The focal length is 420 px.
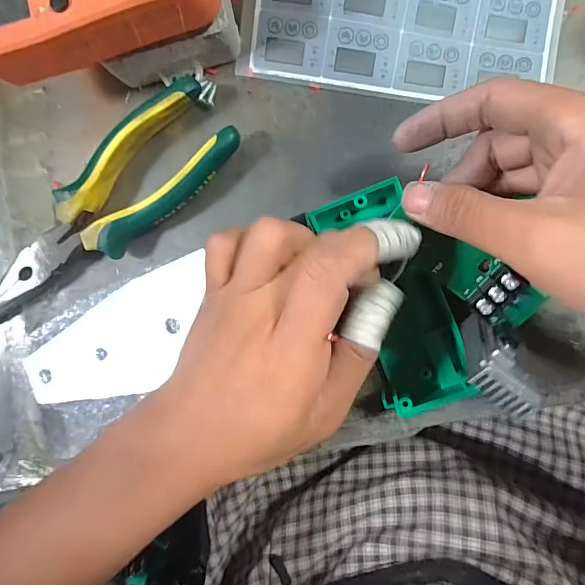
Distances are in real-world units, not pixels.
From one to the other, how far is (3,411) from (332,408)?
216mm

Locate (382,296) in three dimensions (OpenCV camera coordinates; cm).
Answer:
(3.8, 0.1, 17.6)

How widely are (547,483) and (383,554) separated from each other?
0.154 meters

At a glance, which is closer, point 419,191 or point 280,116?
point 419,191

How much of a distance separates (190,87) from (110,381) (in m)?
0.170

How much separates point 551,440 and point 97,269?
37.2 centimetres

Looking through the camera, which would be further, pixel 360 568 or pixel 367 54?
pixel 360 568

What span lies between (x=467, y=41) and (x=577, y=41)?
0.064 meters

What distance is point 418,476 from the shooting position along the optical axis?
1.072 ft

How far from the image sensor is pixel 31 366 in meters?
0.253

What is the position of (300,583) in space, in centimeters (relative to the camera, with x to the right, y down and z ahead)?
(0.8, 20.9, 32.2)

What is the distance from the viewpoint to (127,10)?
189mm

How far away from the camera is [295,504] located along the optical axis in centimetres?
35.4

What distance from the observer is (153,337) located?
0.238 metres

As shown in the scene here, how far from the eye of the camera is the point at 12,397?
0.275 meters

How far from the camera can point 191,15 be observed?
0.199 m

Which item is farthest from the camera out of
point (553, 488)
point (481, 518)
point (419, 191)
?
point (553, 488)

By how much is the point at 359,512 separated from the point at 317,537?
0.036 meters

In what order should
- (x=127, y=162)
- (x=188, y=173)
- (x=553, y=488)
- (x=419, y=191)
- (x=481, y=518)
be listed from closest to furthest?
(x=419, y=191) < (x=188, y=173) < (x=127, y=162) < (x=481, y=518) < (x=553, y=488)

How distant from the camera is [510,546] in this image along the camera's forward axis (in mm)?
286

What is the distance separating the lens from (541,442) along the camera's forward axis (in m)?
0.347

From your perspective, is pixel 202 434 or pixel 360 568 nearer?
pixel 202 434

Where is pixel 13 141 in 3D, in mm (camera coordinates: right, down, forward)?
(-172, -95, 266)
